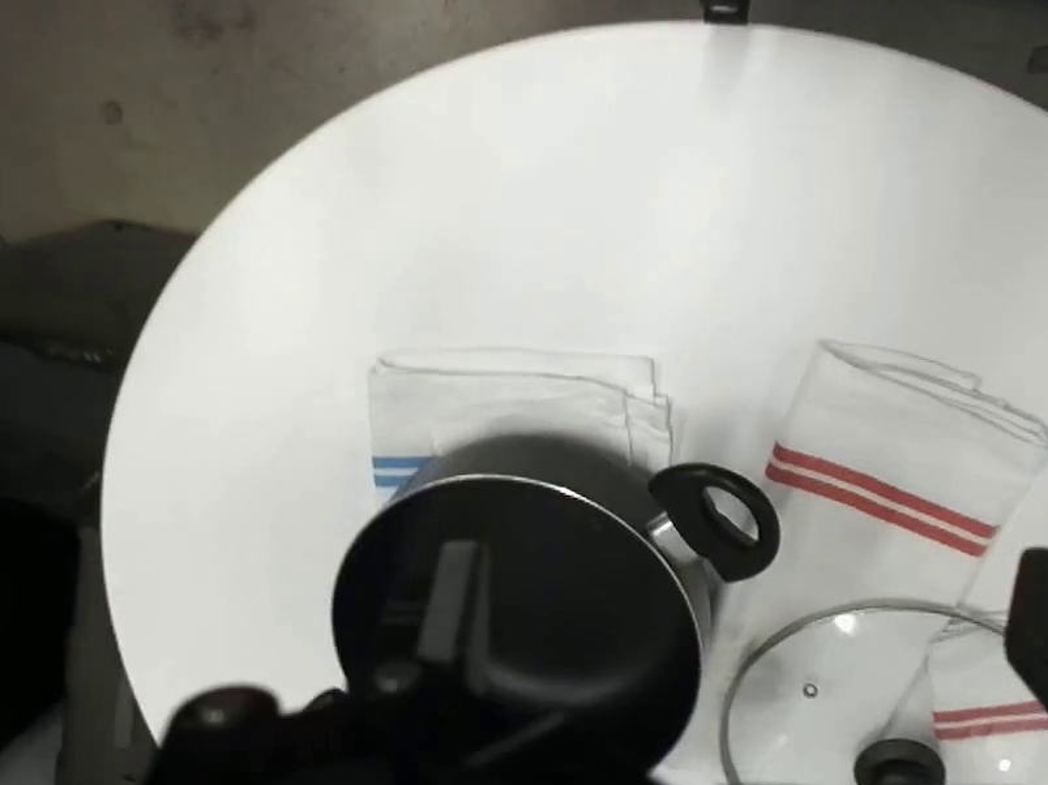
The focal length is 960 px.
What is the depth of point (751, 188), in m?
0.582
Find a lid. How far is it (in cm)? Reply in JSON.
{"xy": [885, 708], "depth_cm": 69.1}
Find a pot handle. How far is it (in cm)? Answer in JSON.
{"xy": [740, 552], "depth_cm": 54.1}
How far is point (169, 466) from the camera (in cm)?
74.8
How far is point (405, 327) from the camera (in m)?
0.665
